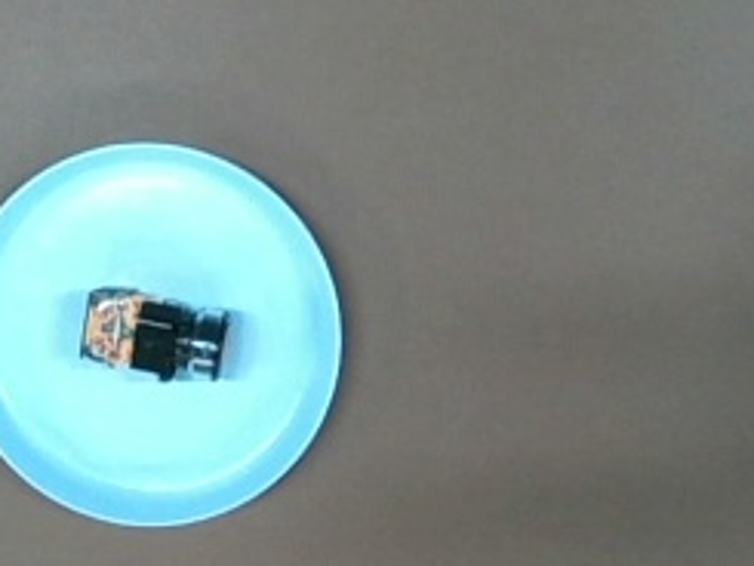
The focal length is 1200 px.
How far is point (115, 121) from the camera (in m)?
0.574
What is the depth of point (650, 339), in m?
0.588
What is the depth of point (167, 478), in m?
0.600
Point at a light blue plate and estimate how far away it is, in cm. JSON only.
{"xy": [170, 223], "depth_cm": 57.7}
